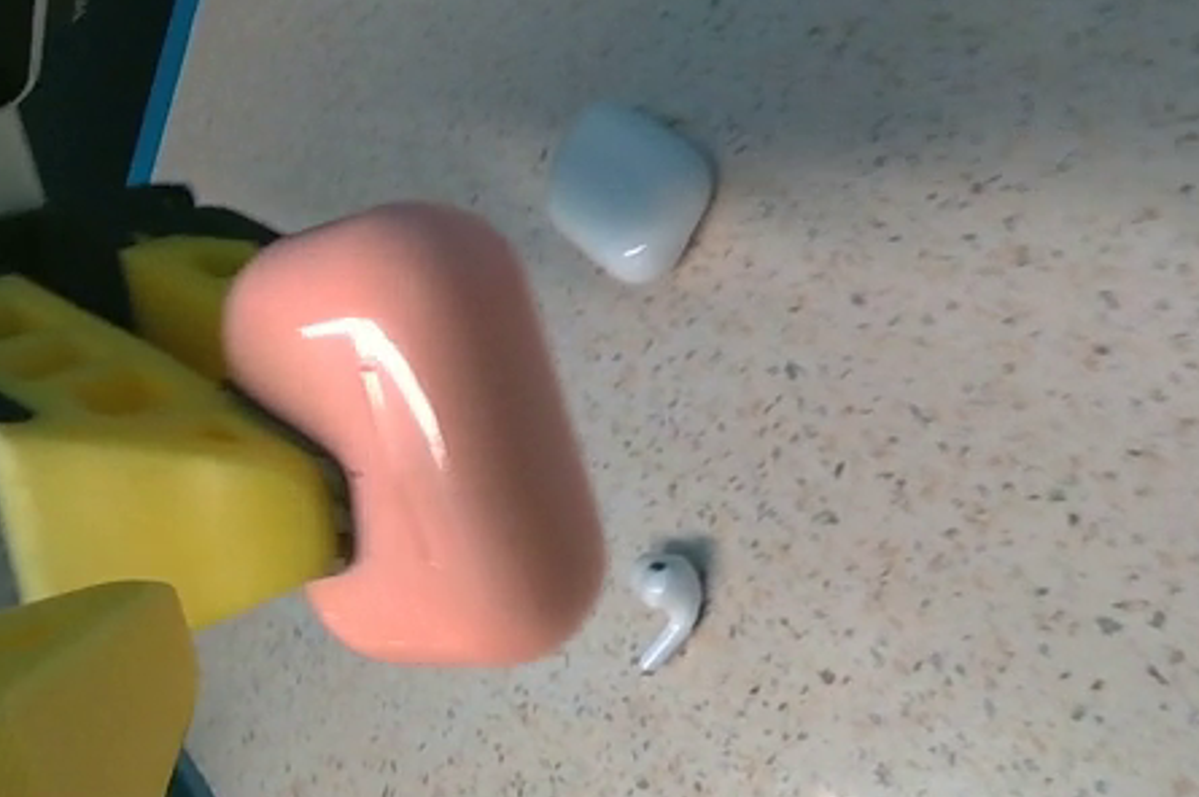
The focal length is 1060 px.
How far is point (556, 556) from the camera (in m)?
0.124
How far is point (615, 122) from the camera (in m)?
0.315
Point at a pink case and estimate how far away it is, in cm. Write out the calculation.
Position in the image: (381, 327)
Opposite edges: (343, 222), (490, 664)
Size in pixels = √((490 − 343)² + (664 − 222)²) = 466 px
Physical size ≈ 5.5 cm
Distance from the camera = focal length × physical size ÷ size in pixels = 1060 × 5.5 ÷ 466 = 12.5 cm
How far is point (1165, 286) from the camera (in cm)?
21.2
